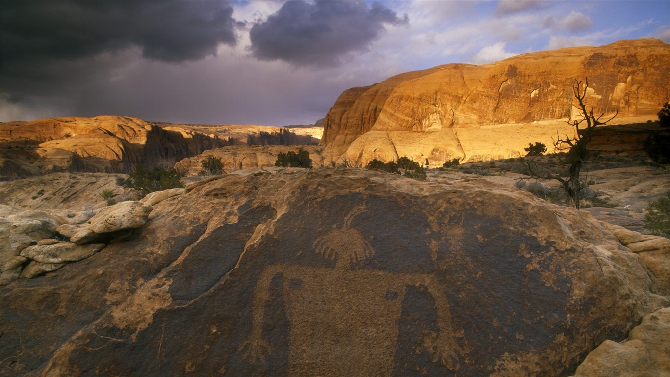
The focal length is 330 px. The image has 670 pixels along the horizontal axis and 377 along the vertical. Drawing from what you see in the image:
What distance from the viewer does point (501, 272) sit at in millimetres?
2822

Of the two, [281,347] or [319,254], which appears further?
[319,254]

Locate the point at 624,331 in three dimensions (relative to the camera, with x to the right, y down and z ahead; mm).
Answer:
(2236, 1100, 2547)

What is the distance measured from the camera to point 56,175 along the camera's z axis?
2867 cm

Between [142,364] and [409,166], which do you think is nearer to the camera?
[142,364]

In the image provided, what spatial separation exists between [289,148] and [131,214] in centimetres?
5309

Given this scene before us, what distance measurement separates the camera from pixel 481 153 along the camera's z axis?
4284 cm

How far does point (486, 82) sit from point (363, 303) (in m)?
51.6

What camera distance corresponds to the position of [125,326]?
2631mm

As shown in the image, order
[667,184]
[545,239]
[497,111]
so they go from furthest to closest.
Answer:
[497,111]
[667,184]
[545,239]

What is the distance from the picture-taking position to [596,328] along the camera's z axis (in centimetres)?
253

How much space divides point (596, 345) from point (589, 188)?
15204 millimetres

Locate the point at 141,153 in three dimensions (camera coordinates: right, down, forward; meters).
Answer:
(-38.90, -6.97, 66.50)

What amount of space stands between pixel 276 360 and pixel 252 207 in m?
1.53

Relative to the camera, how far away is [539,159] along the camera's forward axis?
108 feet

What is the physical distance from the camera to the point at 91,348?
8.21ft

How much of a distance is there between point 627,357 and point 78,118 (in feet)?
287

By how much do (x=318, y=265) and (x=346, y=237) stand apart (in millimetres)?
382

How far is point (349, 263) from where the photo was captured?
2967 mm

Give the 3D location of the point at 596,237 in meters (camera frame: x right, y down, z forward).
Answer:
(2.70, 0.50, 3.41)

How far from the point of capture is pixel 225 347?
8.39ft

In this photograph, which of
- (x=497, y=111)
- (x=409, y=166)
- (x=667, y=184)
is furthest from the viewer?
(x=497, y=111)

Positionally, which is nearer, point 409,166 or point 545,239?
point 545,239
